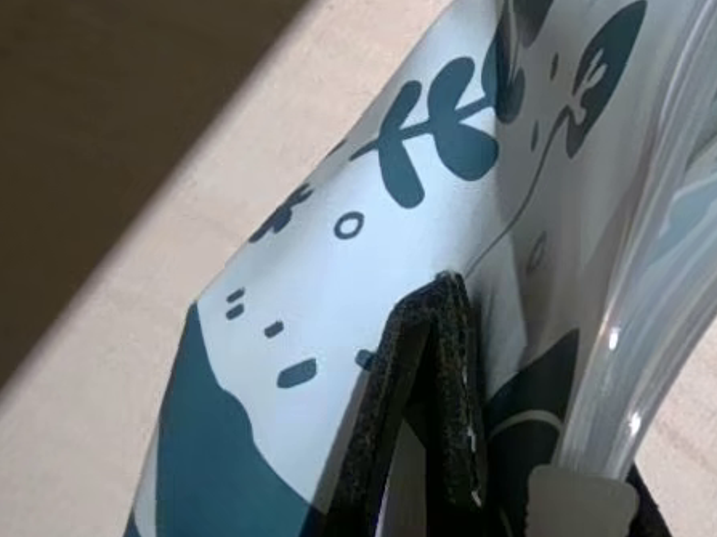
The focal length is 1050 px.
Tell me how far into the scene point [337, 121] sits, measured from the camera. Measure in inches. 9.6 in
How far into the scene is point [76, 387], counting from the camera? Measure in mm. 212 mm
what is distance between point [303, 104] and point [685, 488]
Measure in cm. 12.0 cm
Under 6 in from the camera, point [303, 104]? No
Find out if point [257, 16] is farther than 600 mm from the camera No
